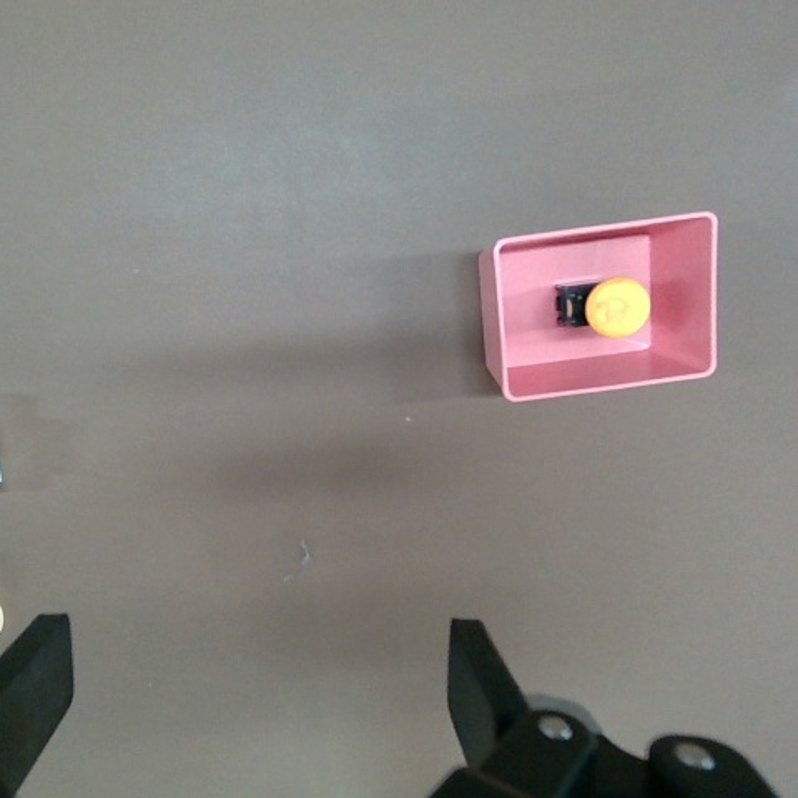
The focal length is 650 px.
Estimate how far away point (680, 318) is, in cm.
45.4
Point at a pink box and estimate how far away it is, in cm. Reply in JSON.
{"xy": [539, 358], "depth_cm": 49.8}
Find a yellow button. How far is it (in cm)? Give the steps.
Location: (620, 303)
Edge pixels: (586, 307), (649, 307)
Size in pixels = 649 - 586 = 63 px
Physical size ~ 3.9 cm
Distance = focal length * physical size / size in pixels = 650 * 3.9 / 63 = 40.2 cm
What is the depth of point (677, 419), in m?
0.511
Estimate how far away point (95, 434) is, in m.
0.511
